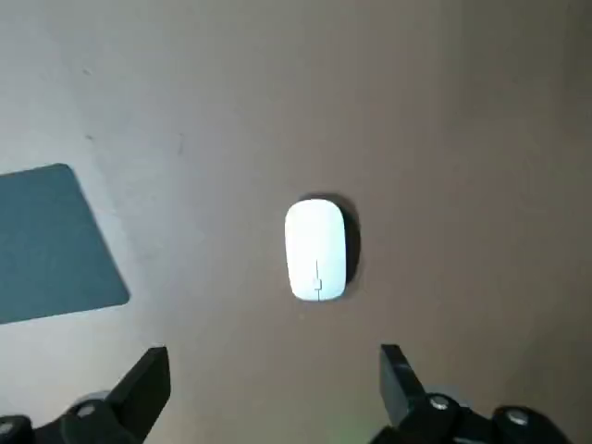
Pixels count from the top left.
Looking through the camera, the mouse @ (316, 249) is about 0.361 m away.
Looking through the camera, pixel (190, 370) is about 0.446 m away.
Looking through the camera, pixel (476, 411) is about 0.462 m away.
